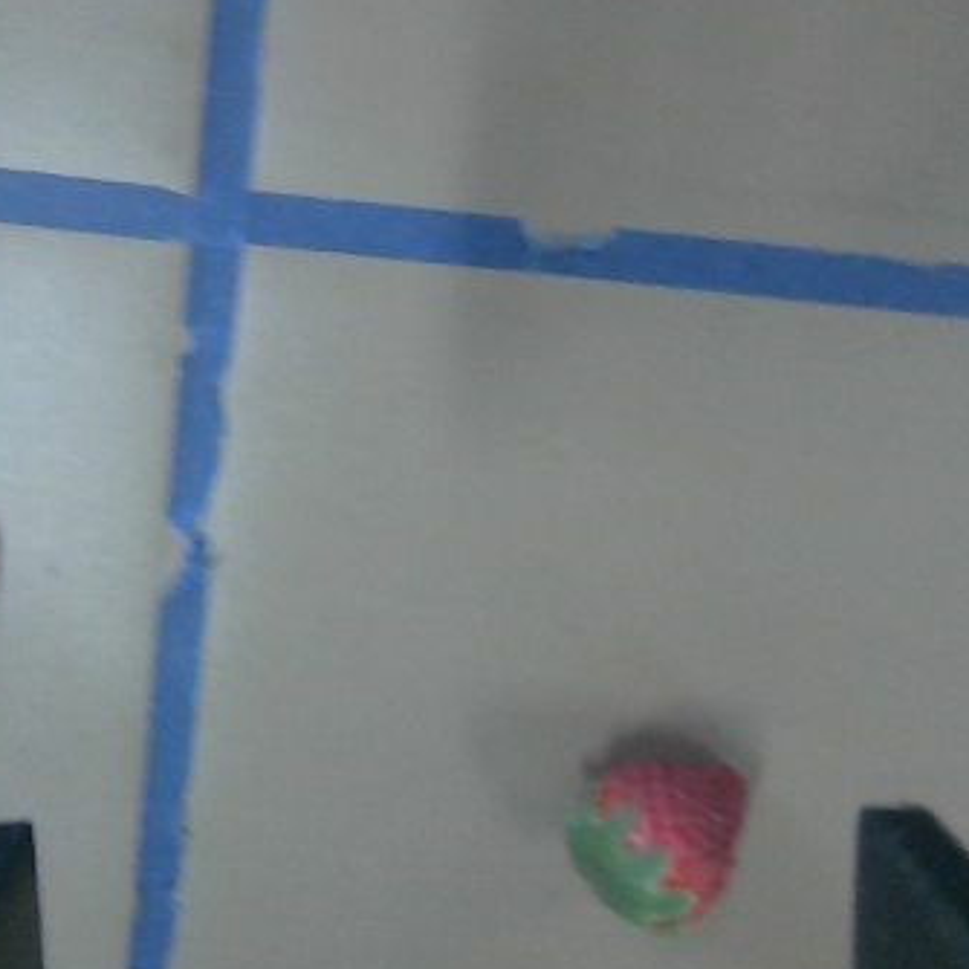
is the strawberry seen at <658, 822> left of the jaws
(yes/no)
no
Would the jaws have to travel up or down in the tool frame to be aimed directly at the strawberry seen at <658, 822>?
down
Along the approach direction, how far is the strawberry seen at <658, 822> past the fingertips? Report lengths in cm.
9
